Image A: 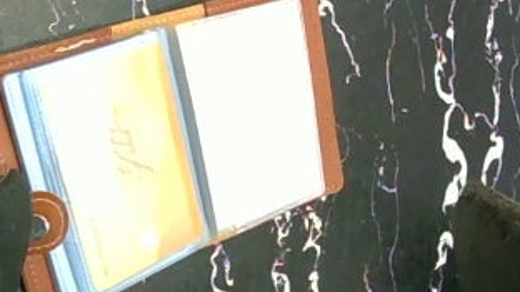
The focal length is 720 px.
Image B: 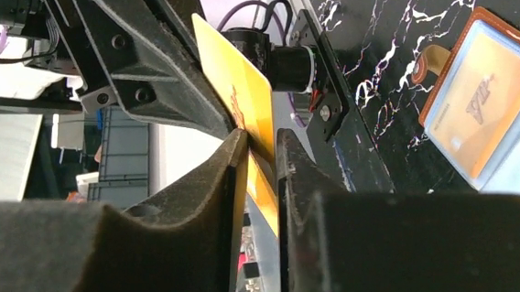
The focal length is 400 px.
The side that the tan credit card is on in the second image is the right.
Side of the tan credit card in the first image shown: left.
